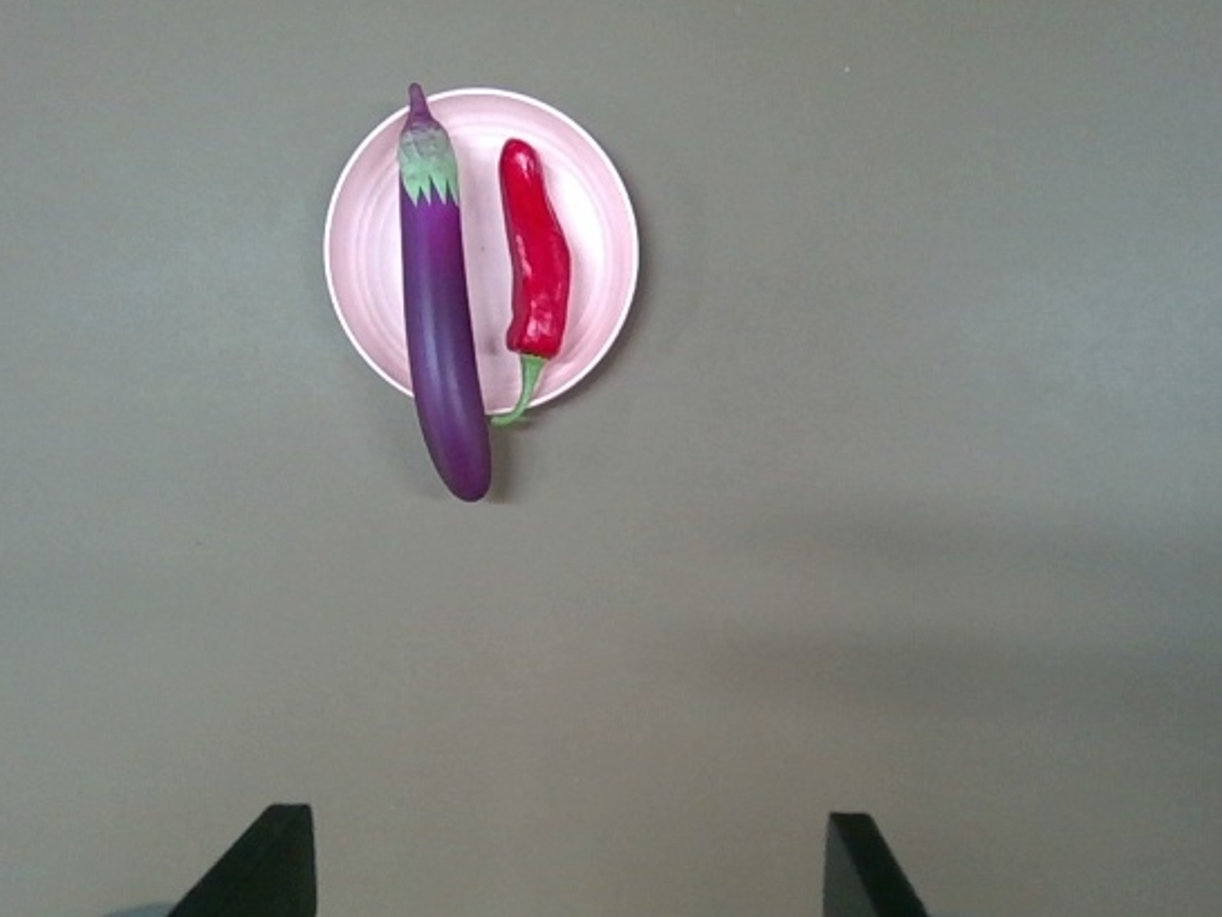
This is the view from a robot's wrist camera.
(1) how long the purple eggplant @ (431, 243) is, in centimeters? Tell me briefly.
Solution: Maybe 25.2 centimetres.
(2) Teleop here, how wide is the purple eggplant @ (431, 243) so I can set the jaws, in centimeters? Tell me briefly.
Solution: My estimate is 3.7 centimetres.
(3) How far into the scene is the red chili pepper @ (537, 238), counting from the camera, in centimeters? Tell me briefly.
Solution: 53.5 centimetres from the camera.
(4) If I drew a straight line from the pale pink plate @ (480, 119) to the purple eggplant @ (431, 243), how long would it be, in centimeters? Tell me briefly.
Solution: That's roughly 9.7 centimetres.
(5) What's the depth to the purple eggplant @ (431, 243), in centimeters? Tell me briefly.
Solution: Looks like 51.3 centimetres.
